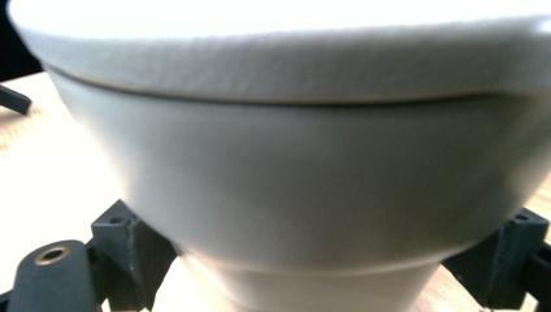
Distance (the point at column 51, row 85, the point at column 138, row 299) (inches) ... 19.3
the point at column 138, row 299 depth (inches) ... 2.7
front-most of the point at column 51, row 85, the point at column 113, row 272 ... point at column 113, row 272
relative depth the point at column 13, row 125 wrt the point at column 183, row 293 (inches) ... 6.7
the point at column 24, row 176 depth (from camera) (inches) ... 10.2
